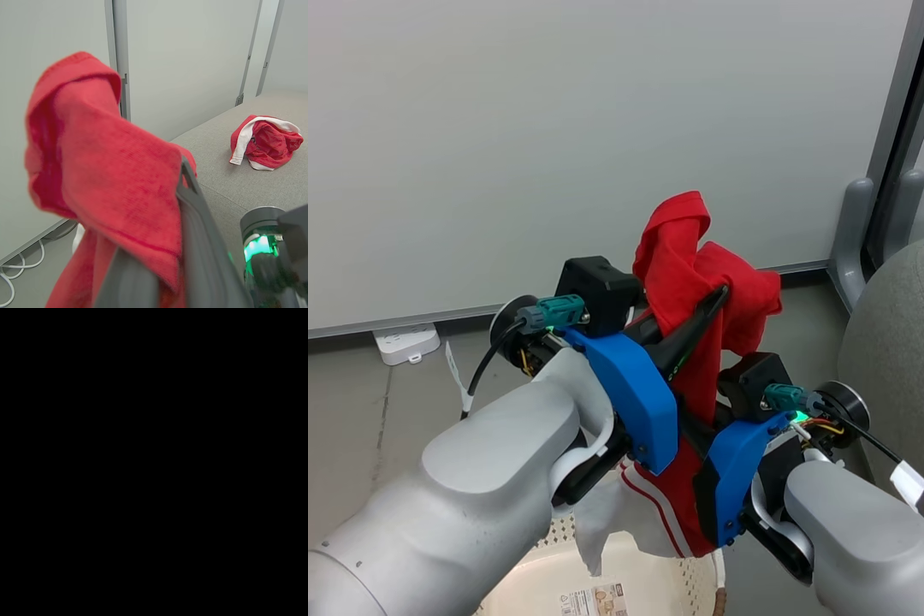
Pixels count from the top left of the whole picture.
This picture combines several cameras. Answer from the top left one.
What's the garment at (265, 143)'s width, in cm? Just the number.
12.6
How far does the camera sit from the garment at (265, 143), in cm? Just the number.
48.8
